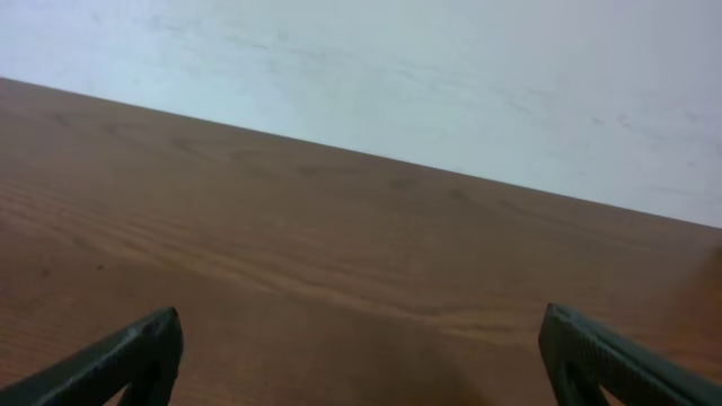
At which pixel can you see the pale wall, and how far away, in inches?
(x=395, y=79), 21.8 in
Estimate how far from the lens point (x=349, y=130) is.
About 23.6 in.
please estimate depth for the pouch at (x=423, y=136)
Not in the image.
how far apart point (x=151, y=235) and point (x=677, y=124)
About 27.7 in.
